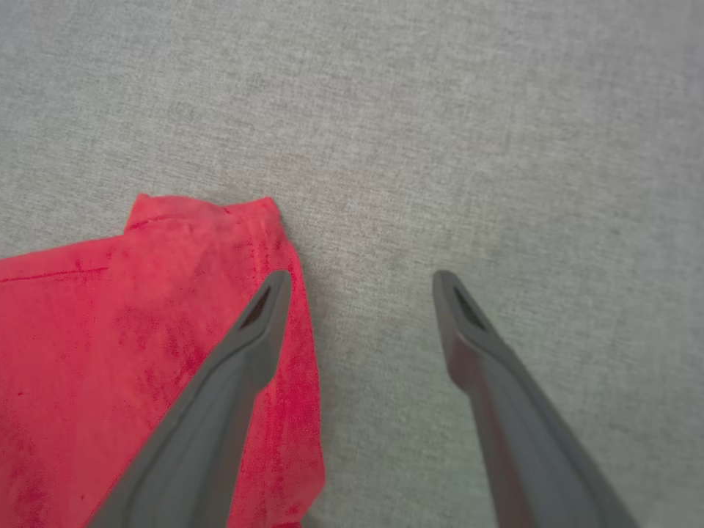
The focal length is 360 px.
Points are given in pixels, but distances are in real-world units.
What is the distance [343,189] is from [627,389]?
0.127 metres

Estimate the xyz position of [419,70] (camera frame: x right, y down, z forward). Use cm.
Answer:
(2.7, -7.9, 14.3)

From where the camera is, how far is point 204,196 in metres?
0.144

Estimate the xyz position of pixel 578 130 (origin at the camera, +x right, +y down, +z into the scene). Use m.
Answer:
(0.088, -0.052, 0.135)

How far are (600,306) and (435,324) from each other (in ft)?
0.199

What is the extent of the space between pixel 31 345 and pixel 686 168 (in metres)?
0.267

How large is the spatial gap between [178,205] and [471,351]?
102 millimetres

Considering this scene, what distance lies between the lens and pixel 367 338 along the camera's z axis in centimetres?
13.3

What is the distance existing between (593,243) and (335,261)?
9.6 centimetres

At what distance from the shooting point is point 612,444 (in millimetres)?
124

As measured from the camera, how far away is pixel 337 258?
0.137 metres

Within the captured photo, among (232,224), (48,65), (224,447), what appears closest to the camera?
(224,447)

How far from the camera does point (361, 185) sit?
0.139 m

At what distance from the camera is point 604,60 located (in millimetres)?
137

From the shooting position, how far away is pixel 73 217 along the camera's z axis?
0.492 feet

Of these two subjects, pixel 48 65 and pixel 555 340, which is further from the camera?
pixel 48 65

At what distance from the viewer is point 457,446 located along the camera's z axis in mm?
128

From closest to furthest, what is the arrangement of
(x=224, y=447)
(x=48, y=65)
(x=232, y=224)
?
1. (x=224, y=447)
2. (x=232, y=224)
3. (x=48, y=65)

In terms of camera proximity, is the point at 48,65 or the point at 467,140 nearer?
the point at 467,140

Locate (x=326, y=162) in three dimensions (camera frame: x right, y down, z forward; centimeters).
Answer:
(-1.0, -4.0, 14.1)

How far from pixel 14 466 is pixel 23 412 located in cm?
2.2

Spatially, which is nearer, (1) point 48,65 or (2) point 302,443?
(2) point 302,443

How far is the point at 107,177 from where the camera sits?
0.150 meters
